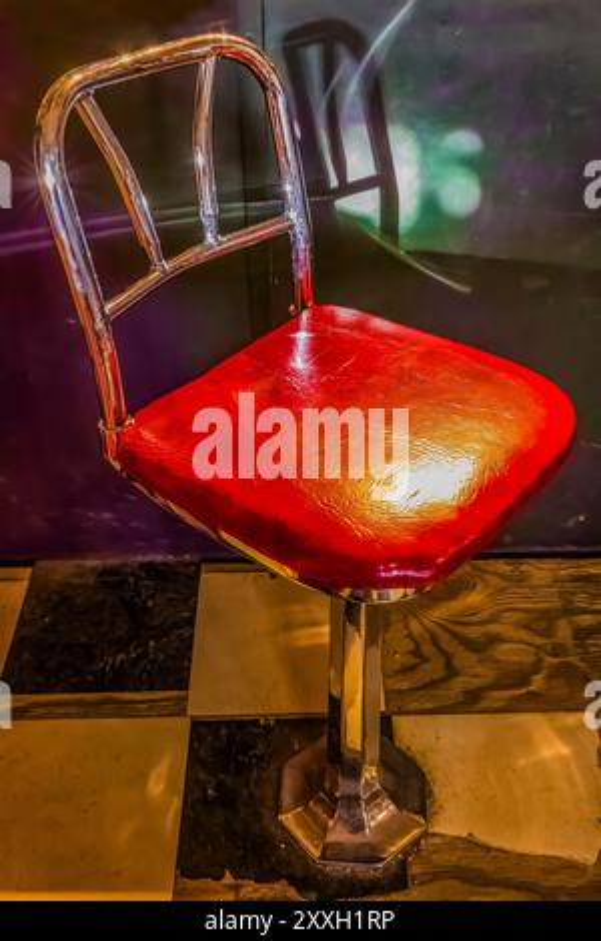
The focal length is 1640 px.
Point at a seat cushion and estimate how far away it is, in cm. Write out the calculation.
Pixel: (373, 511)
Endpoints: (121, 459), (569, 439)
Apparent size = √((569 - 121)² + (459 - 439)²) = 448 px
Real size ≈ 44.6 cm
Distance = focal length · real size / apparent size = 1640 · 44.6 / 448 = 163.3 cm
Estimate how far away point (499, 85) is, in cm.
195.1
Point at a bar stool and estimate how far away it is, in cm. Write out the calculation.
Pixel: (307, 371)
Endpoints: (145, 53), (421, 833)
Apparent size = √((421 - 145)² + (833 - 53)²) = 827 px
Real size ≈ 84.0 cm
Distance = focal length · real size / apparent size = 1640 · 84.0 / 827 = 166.6 cm
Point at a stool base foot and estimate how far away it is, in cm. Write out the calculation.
Pixel: (345, 809)
Endpoints: (283, 781), (415, 843)
Apparent size = √((415 - 283)² + (843 - 781)²) = 146 px
Real size ≈ 17.0 cm
Distance = focal length · real size / apparent size = 1640 · 17.0 / 146 = 191.0 cm
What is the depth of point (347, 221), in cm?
203.3
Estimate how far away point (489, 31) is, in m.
1.915
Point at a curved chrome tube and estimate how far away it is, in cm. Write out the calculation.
Pixel: (137, 203)
Endpoints: (105, 443), (209, 35)
Apparent size = √((209 - 105)² + (443 - 35)²) = 421 px
Real size ≈ 42.4 cm
Distance = focal length · real size / apparent size = 1640 · 42.4 / 421 = 165.2 cm
